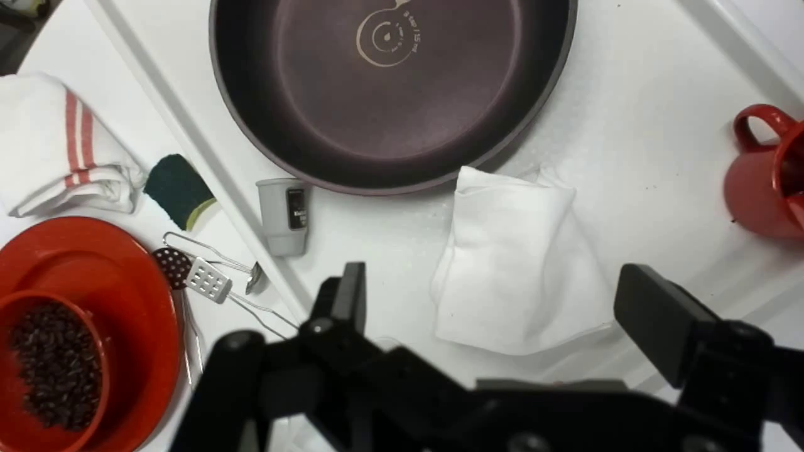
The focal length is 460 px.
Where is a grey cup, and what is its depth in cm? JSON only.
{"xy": [282, 216], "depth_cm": 42.5}
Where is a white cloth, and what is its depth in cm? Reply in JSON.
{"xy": [511, 269], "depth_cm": 36.0}
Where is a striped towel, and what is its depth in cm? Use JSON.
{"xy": [57, 151], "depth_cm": 47.9}
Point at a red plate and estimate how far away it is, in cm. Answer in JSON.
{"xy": [125, 282], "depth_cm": 49.2}
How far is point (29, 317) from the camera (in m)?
0.486
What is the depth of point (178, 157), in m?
0.483
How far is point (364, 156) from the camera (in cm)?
44.8
